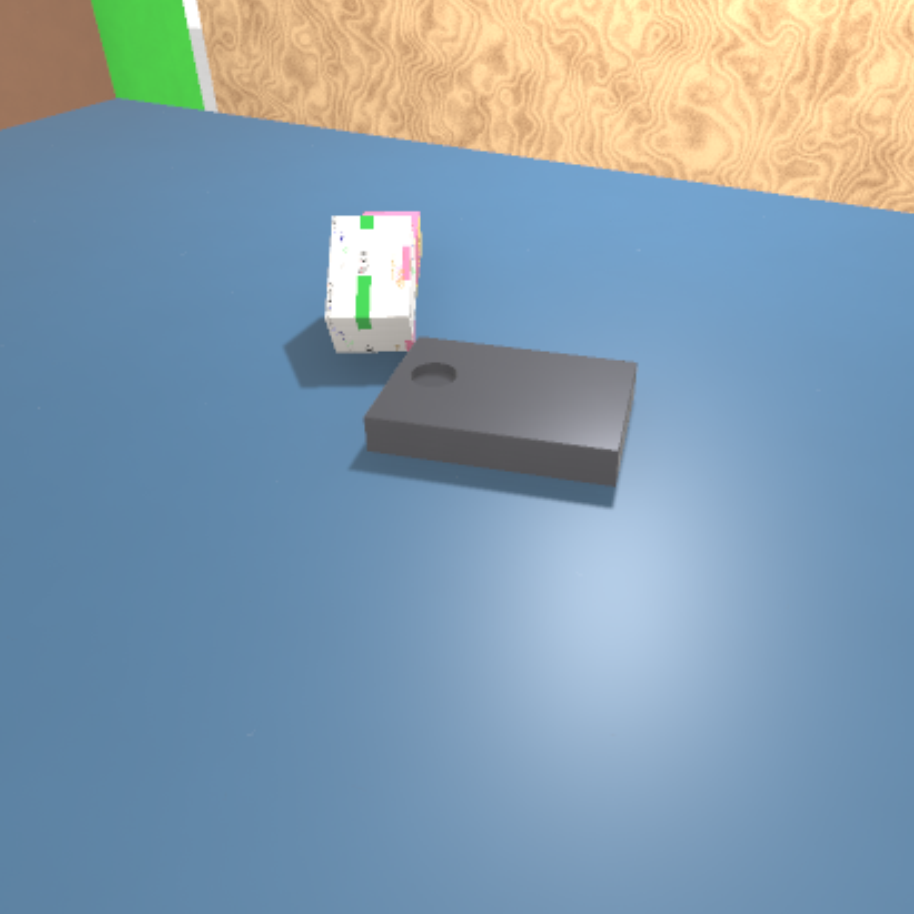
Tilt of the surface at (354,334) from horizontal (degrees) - 60°
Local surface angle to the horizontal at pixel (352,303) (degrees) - 30°
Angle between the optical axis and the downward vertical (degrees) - 53°
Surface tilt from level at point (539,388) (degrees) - 0°
